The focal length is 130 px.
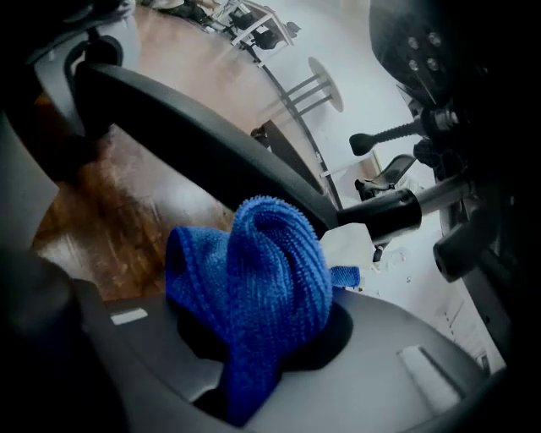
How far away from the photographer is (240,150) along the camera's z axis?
0.073 m

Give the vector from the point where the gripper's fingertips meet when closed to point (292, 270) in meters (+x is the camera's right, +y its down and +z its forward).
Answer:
(0.017, -0.030, -0.057)

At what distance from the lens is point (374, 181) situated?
1048 mm

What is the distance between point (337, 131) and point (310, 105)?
0.674 metres

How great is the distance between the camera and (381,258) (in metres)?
0.955

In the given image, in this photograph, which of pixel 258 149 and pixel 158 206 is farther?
pixel 158 206

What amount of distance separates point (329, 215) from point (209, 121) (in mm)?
130

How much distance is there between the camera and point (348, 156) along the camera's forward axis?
6.583ft

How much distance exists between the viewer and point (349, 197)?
222.6 centimetres

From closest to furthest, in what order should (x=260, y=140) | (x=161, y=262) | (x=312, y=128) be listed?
(x=161, y=262) < (x=260, y=140) < (x=312, y=128)

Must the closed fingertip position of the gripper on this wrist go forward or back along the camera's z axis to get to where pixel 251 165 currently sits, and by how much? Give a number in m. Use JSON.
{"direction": "back", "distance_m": 0.028}

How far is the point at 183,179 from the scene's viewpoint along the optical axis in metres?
0.178

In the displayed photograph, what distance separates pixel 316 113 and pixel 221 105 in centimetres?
238.6

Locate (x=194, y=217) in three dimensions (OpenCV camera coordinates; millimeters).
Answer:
(-110, 6, 179)

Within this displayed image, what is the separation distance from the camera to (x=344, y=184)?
2175 millimetres

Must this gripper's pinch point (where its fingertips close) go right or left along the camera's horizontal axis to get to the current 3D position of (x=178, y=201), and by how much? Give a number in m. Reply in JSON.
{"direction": "left", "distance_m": 0.122}

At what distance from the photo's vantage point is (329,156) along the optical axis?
7.069 feet

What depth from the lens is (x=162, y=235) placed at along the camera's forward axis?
0.135 m

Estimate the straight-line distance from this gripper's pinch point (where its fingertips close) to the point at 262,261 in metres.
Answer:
0.067

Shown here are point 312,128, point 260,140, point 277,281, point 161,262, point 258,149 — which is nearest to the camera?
point 277,281

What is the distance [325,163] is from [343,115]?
95.3 centimetres

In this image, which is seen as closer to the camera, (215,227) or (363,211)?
(363,211)

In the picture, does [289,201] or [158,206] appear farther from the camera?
[158,206]

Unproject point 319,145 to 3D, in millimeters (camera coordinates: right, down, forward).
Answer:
(963, -1273, 2147)

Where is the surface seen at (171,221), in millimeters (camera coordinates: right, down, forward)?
(-130, 10, 148)

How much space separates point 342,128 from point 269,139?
2.450m

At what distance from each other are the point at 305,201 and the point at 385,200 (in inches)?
3.85
